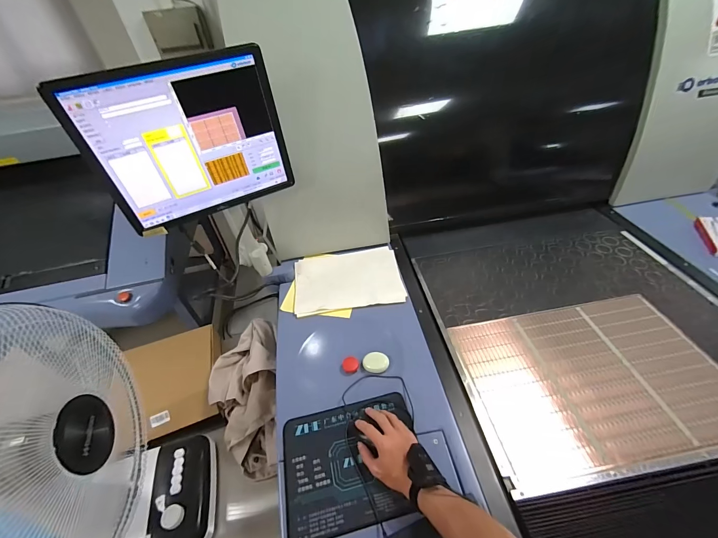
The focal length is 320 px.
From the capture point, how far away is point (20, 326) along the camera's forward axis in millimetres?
558

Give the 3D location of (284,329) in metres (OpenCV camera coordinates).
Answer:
(-0.194, 0.157, 0.826)

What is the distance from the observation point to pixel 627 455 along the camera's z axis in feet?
1.87

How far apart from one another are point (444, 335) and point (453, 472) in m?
0.30

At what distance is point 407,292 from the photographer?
896mm

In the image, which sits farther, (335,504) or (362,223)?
(362,223)

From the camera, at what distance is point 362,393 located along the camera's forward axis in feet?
2.29

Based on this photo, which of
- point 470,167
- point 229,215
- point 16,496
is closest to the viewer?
point 16,496

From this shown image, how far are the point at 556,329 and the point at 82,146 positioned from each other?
3.527ft

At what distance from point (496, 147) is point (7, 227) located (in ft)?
7.55

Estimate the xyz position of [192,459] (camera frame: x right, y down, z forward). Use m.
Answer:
(-0.433, 0.495, 0.826)

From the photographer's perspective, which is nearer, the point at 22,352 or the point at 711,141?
the point at 22,352

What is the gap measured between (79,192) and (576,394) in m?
1.97

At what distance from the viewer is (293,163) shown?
2.977 ft

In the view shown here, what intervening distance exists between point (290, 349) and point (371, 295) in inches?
10.55

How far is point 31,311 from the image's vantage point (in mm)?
569

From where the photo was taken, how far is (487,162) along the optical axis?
1694mm

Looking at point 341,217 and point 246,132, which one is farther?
point 341,217

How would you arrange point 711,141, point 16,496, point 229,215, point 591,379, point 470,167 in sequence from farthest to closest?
point 470,167
point 711,141
point 229,215
point 591,379
point 16,496

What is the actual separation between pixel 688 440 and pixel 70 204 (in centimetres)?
214.9

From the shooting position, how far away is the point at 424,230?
3.568 feet

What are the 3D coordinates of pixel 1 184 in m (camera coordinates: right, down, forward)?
(-1.536, -0.365, 1.362)

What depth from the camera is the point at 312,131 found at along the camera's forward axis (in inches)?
34.85
